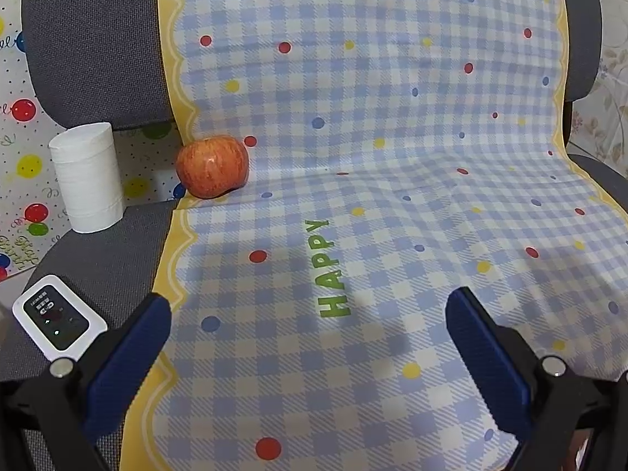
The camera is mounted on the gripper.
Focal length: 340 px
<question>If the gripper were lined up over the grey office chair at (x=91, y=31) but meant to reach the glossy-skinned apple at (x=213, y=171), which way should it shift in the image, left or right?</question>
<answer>right</answer>
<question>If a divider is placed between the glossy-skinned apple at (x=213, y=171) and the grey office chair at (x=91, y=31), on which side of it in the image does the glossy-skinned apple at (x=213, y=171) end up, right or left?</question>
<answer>right</answer>
